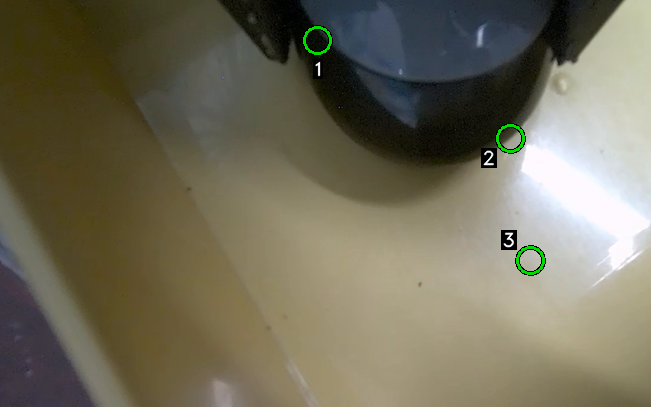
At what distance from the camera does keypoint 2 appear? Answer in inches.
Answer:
4.0
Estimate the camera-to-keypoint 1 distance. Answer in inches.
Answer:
3.2
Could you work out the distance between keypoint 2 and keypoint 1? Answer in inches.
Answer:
2.1
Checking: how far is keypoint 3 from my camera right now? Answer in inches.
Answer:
3.7
